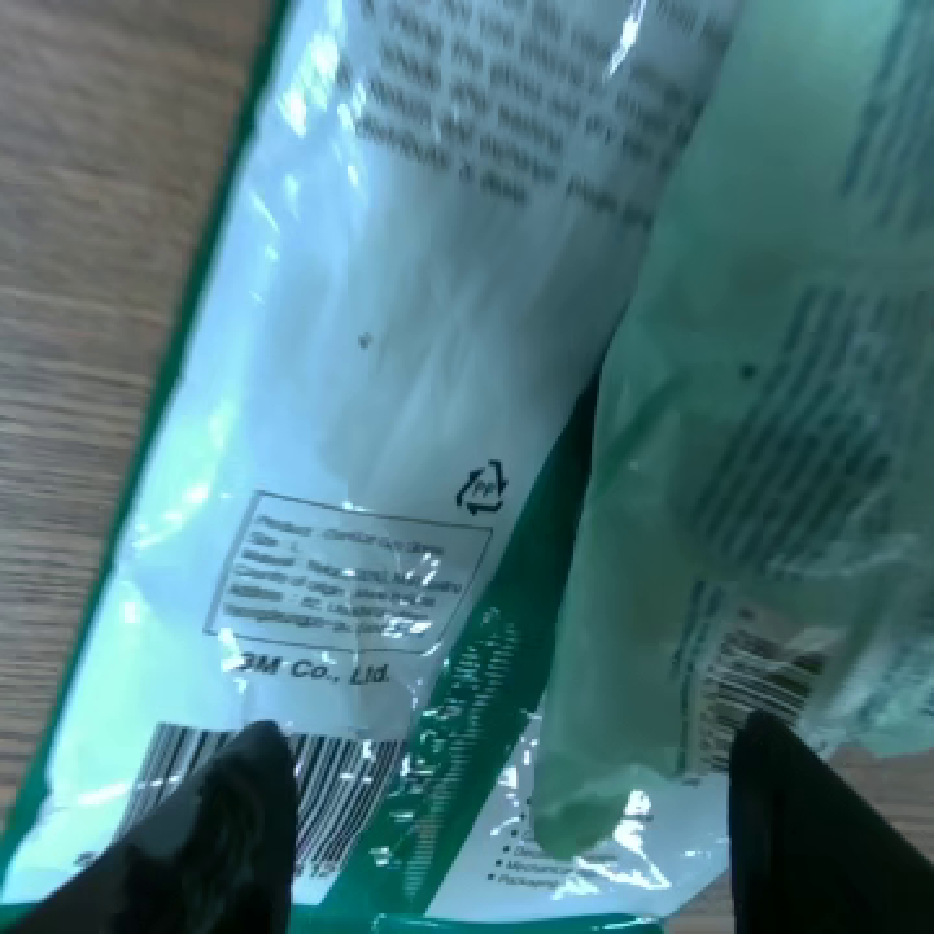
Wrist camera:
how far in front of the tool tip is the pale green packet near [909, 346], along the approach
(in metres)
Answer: approx. 0.016 m
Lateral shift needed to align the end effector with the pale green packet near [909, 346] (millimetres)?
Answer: right by 43 mm
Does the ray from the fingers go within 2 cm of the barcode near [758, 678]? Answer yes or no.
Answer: no
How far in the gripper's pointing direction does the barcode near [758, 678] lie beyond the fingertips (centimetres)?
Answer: approx. 1.4 cm
